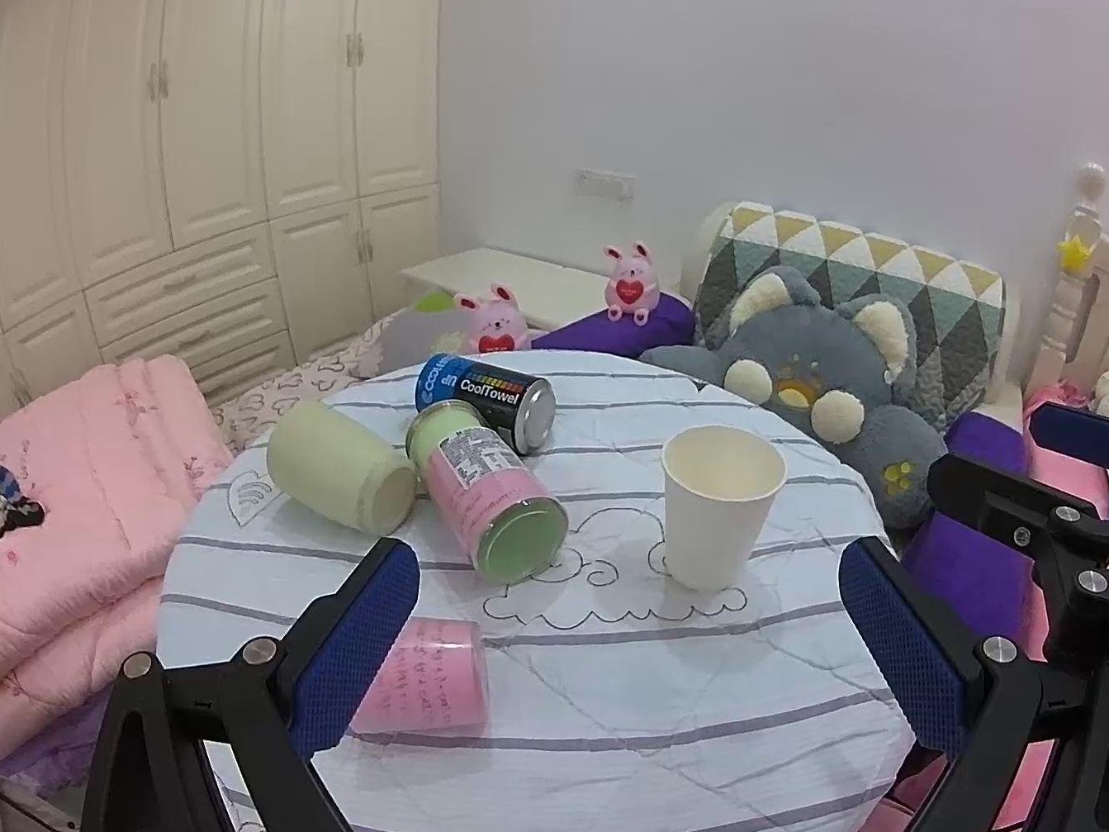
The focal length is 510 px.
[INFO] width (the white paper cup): 5.8 cm
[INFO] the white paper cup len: 10.1 cm
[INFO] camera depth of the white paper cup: 31.8 cm
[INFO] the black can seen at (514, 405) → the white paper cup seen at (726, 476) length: 17.3 cm
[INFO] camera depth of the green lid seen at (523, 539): 29.3 cm
